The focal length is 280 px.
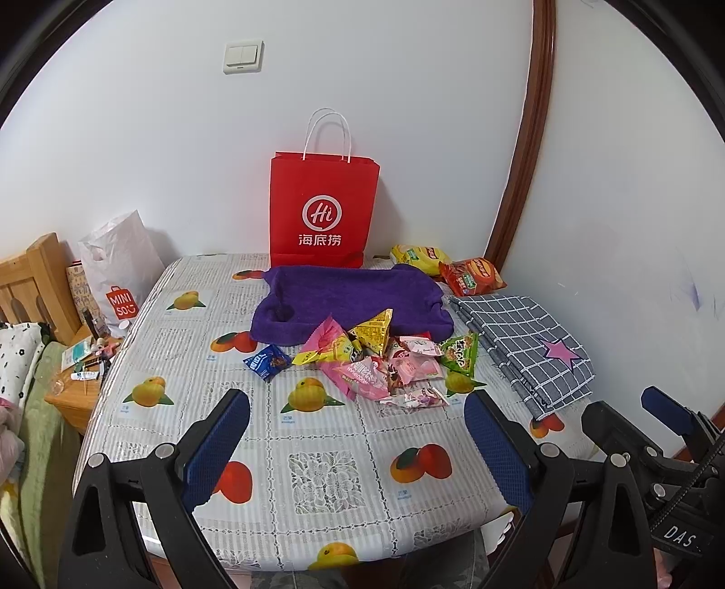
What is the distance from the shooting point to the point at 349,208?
0.576 meters

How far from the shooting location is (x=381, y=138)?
0.588 metres

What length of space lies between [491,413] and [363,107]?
2.256ft

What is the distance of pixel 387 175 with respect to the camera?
0.656m

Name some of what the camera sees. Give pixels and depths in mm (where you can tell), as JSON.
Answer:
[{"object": "blue packet", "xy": [268, 361], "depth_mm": 392}, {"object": "pink star", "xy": [561, 353], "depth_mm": 479}, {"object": "red paper bag", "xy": [324, 213], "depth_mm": 571}, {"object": "green packet", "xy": [461, 354], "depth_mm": 438}, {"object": "wooden nightstand", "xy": [77, 385]}, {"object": "white shopping bag", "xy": [120, 277], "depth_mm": 487}]

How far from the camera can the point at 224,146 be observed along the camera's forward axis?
0.514 m

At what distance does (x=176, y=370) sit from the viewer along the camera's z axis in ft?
1.192

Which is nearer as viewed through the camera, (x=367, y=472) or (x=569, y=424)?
(x=367, y=472)

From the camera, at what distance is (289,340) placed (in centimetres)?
44.5

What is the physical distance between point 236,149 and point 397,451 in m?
0.688

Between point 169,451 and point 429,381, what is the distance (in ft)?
1.350

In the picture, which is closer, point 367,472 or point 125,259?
point 367,472

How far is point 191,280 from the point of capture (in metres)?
0.567

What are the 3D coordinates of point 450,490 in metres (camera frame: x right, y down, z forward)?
(0.114, 0.214, 0.278)

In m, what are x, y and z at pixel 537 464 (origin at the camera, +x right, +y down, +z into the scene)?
(0.053, 0.044, 0.061)

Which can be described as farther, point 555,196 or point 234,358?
point 555,196

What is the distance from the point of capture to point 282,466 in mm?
283

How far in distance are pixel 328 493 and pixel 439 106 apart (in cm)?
82.6
